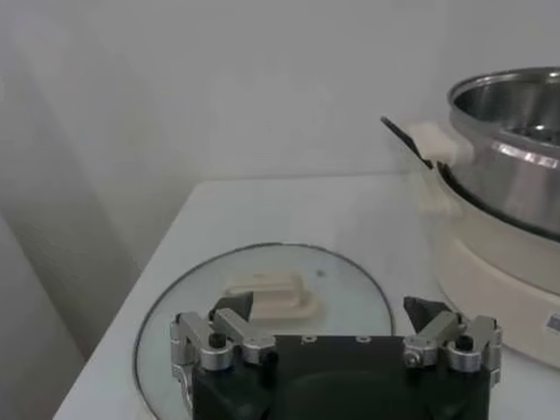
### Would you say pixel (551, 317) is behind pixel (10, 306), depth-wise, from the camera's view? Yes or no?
no

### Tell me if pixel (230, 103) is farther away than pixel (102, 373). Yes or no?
yes

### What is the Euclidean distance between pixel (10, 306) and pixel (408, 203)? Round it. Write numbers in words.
sixty-nine centimetres

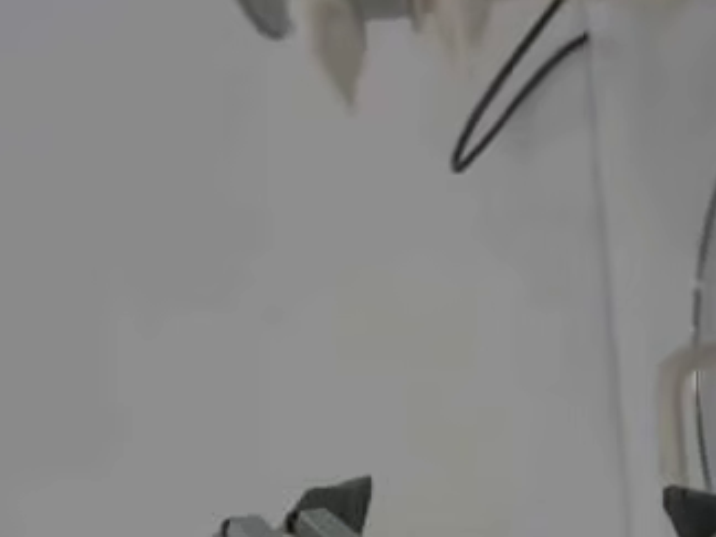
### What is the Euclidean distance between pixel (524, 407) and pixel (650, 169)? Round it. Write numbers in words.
twenty-four centimetres

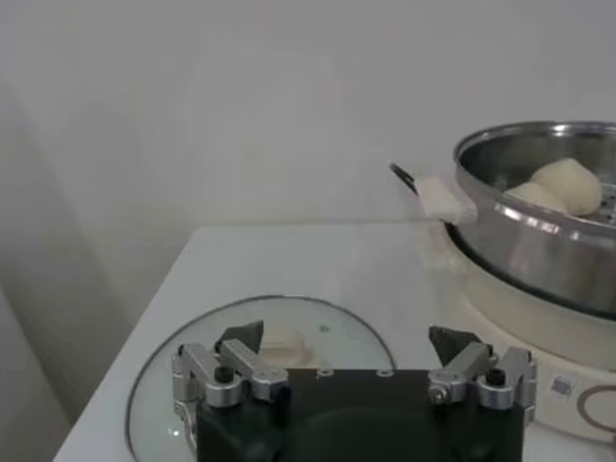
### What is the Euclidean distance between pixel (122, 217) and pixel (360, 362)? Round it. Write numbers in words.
fifty-three centimetres

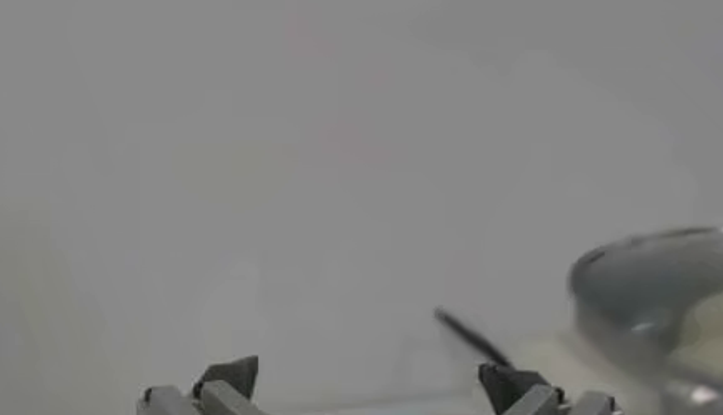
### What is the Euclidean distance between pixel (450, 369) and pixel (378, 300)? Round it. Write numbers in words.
twelve centimetres

